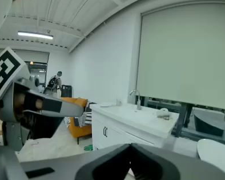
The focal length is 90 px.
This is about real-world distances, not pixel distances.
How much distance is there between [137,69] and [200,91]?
997mm

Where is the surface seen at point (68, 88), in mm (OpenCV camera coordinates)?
(-1834, -92, 3576)

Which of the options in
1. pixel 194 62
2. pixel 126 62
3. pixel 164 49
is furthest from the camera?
pixel 126 62

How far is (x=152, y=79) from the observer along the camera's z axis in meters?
1.19

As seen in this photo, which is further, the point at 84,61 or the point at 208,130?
the point at 84,61

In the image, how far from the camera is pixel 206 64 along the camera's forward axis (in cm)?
62.9

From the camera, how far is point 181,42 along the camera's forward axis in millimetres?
861

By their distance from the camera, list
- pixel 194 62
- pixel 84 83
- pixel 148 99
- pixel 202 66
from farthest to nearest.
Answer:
pixel 84 83, pixel 148 99, pixel 194 62, pixel 202 66

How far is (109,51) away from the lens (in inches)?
69.73

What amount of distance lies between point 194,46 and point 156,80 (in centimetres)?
71.7

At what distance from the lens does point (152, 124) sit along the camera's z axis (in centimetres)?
61.8

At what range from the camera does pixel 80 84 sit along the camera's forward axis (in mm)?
2908

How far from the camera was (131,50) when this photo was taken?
1.32m

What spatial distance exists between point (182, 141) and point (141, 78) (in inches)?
44.44

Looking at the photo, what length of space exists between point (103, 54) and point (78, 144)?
190.5 centimetres

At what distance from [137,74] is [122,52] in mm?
474

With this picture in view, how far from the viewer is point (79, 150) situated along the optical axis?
4.064 ft

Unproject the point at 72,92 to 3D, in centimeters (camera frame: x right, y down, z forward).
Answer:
(-171.4, 7.6, 364.3)

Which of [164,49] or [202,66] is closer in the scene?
[202,66]

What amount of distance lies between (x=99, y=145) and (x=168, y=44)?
1.75 metres

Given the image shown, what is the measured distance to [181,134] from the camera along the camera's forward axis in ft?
2.85

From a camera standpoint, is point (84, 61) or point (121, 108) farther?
point (84, 61)

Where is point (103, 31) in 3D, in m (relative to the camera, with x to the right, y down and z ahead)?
(-0.274, -1.479, 2.045)
